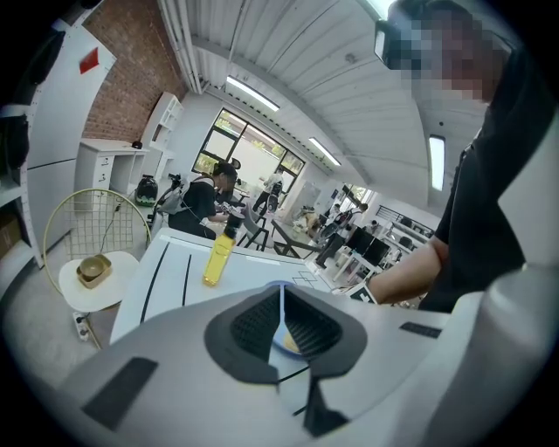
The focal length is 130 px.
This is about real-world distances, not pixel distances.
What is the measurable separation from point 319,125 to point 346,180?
104.05 inches

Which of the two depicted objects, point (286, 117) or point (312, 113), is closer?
point (312, 113)

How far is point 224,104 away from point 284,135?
2.079m

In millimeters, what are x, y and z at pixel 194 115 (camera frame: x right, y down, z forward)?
(-2365, -2933, 2665)

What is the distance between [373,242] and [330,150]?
2.901 m

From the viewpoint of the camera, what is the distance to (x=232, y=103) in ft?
9.325

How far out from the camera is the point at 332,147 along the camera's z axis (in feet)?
11.007

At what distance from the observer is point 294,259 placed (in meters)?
0.721

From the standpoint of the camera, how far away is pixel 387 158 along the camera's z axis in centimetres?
217.9

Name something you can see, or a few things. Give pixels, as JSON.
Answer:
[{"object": "tan bowl", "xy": [93, 269]}, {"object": "small round stand", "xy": [96, 293]}]

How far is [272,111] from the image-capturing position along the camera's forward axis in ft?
9.625

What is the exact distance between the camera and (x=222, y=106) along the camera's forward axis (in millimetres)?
2905

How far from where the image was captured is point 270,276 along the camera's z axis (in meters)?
0.477

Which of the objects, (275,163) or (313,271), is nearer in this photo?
(313,271)

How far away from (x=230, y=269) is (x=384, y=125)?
276.3 centimetres

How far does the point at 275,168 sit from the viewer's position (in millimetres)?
4429

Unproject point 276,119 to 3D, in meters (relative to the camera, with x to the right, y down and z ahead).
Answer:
(-0.106, -2.990, 3.273)

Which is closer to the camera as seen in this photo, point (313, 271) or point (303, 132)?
point (313, 271)
